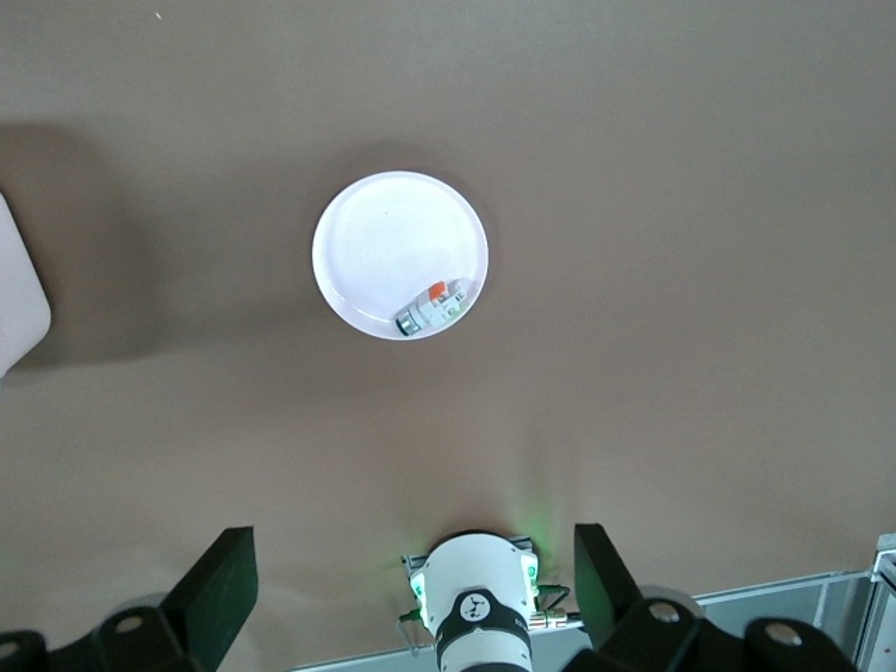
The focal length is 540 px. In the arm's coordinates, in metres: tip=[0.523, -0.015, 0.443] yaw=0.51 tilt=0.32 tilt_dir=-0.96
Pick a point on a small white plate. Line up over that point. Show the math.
Small white plate: pixel (399, 231)
Spot straight below the gripper: (420, 215)
Error right in the picture ≈ -0.023 m
Error up in the picture ≈ -0.017 m
Picture right, in the arm's axes = (cos(yaw), sin(yaw)) = (cos(0.51), sin(0.51)) = (0.873, 0.488)
Picture up, in the arm's axes = (-sin(yaw), cos(yaw)) = (-0.488, 0.873)
Move = error right × picture right + error up × picture up = -0.023 × (0.873, 0.488) + (-0.017) × (-0.488, 0.873) = (-0.012, -0.026) m
New position = tip + move = (0.523, -0.015) + (-0.012, -0.026) = (0.511, -0.041) m
Distance to move = √((-0.012)² + (-0.026)²) = 0.029 m
Lined up to begin with (within 0.02 m)? 0.029 ≥ 0.02, so no
